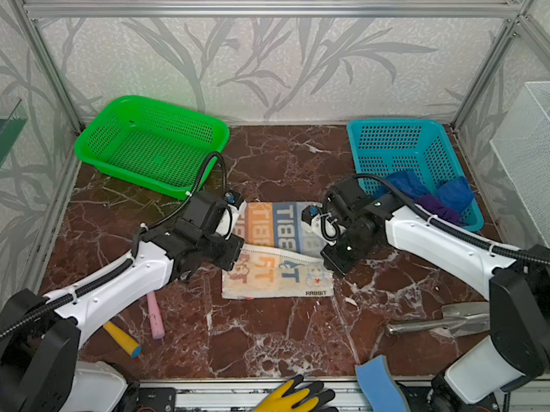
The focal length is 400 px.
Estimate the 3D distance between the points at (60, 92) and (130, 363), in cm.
75.0
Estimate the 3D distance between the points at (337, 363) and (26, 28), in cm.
104.6
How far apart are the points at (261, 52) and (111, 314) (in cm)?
78.8
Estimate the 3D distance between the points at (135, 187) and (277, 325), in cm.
51.8
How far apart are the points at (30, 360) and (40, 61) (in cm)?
83.2
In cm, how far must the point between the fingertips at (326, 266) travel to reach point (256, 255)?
15.4
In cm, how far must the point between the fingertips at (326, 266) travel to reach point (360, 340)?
16.2
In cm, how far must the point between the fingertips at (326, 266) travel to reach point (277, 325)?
16.3
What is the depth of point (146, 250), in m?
0.589
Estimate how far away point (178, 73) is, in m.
1.139
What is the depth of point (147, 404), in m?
0.749
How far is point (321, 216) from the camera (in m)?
0.805
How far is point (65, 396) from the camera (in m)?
0.460
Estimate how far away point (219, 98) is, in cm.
120.8
